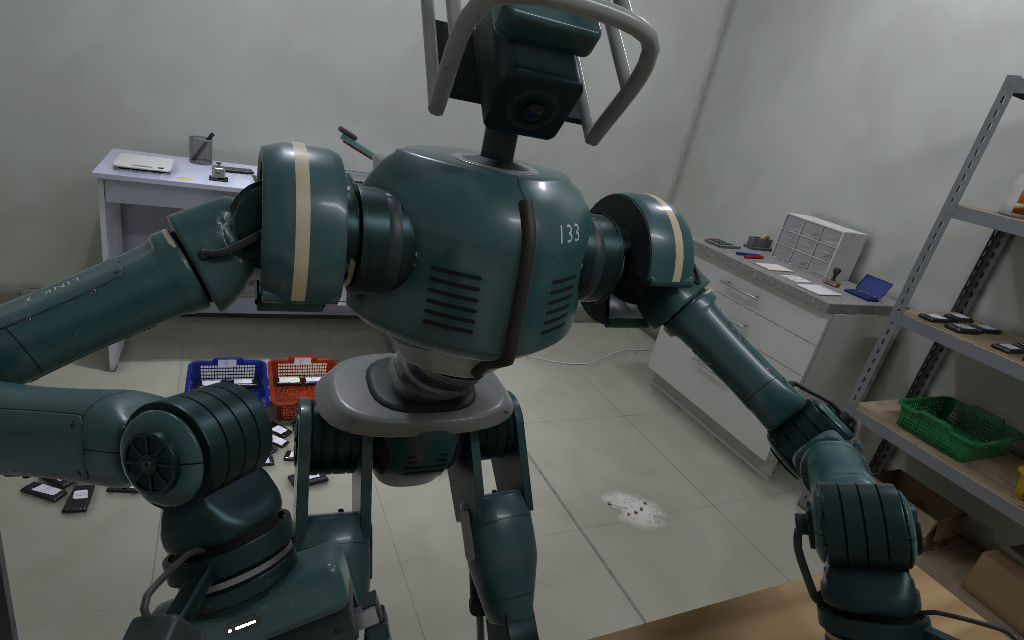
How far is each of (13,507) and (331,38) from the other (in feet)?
6.558

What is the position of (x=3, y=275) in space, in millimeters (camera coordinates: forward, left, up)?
(2314, 2054, 180)

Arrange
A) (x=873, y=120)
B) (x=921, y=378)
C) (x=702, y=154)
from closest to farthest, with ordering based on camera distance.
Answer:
(x=921, y=378), (x=873, y=120), (x=702, y=154)

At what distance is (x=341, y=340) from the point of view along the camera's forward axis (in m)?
2.758

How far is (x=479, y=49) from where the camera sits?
0.601 metres

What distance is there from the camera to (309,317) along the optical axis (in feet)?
9.512

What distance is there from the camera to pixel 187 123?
2349 millimetres

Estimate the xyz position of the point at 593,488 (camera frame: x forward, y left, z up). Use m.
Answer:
(2.099, -0.299, -0.617)

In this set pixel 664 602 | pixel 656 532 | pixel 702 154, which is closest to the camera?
pixel 664 602

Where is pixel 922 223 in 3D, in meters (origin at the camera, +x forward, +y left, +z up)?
(2.257, -1.617, 0.380)

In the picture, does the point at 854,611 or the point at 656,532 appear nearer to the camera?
the point at 854,611

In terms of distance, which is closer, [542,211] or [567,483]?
[542,211]

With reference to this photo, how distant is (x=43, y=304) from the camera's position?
1.503 feet

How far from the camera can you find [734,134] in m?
3.096

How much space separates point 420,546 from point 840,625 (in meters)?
1.445

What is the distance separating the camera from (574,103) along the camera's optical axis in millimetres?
566

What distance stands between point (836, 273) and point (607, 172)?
138.2 cm

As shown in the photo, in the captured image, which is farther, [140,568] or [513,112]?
[140,568]

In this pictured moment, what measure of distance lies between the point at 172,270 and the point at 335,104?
2.294 meters

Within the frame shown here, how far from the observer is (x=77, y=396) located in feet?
1.127

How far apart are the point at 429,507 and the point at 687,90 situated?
8.811ft

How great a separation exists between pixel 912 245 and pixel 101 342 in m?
2.674

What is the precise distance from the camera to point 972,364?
2.100 meters
